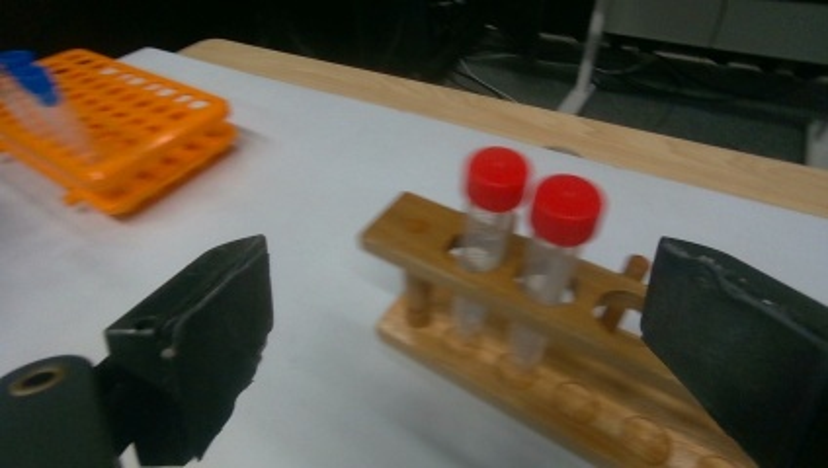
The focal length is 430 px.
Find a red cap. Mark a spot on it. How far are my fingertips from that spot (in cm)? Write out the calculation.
Where the fingertips would meet: at (446, 258), depth ≈ 11.2 cm
Red cap: at (567, 203), depth ≈ 11.9 cm
Forward = object depth − fingertip depth = 11.9 − 11.2 = 0.7 cm
Right of the fingertips ≈ 3.4 cm
Down from the fingertips ≈ -1.5 cm
Distance = √(forward² + right² + down²) = √(0.7² + 3.4² + (-1.5)²) = 3.8 cm
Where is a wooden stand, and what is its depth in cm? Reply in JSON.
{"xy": [602, 396], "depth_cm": 19.5}
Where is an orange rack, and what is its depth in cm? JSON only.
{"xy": [157, 131], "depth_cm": 32.5}
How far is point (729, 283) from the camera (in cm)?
6.6
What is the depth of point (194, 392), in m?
0.06
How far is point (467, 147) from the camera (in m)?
0.37
